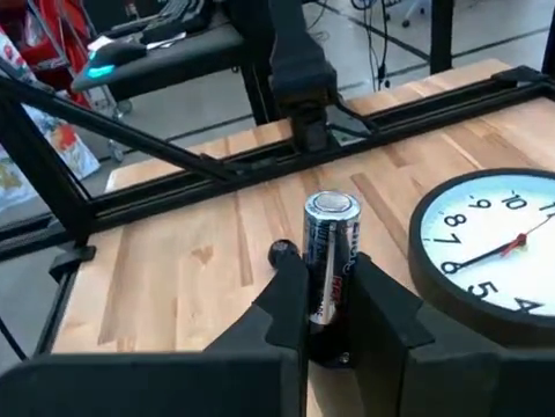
[request] Would it be a mistake to say the round wall clock is farther from the camera than the computer mouse?
[reply] yes
[request] After a left-right mirror of this image, would the round wall clock sit in the left or right half?
[reply] left
[request] To guard the battery @ (331,207) against a sideways collision with the round wall clock, on which side of the battery @ (331,207) should a bumper go, left or right?
[reply] right
[request] Taking x as the pixel column, increasing rightward, which object would argmin over x return: the battery @ (331,207) or the computer mouse?
[reply] the computer mouse
[request] To put the computer mouse at the image centre by turning the camera, should the camera turn right or left?
[reply] left
[request] Suppose both were swapped for identical balls at the same spots. Which ball would appear tinier, the round wall clock or the battery @ (331,207)?
[reply] the round wall clock
